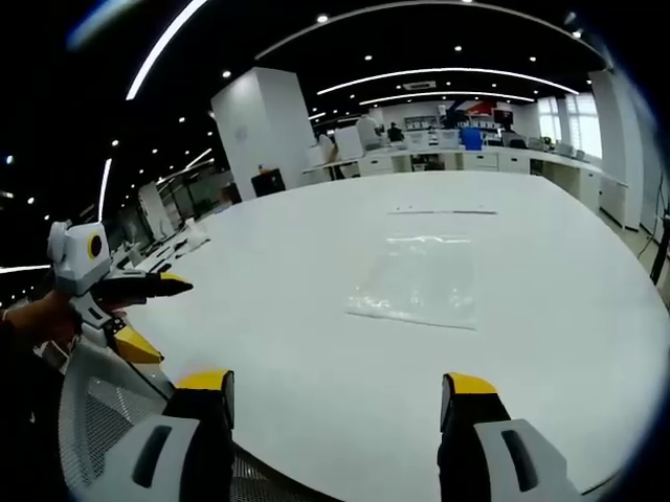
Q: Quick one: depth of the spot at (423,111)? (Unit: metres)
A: I'd estimate 4.791 metres.
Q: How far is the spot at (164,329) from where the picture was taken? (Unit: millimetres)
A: It's about 349 millimetres away.
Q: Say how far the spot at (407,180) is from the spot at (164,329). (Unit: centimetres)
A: Around 98.1 centimetres, point to point.
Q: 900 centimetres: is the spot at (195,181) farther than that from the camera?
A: no
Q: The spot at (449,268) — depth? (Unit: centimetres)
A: Close to 31.3 centimetres.
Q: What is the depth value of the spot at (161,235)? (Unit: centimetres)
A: The depth is 417.9 centimetres.
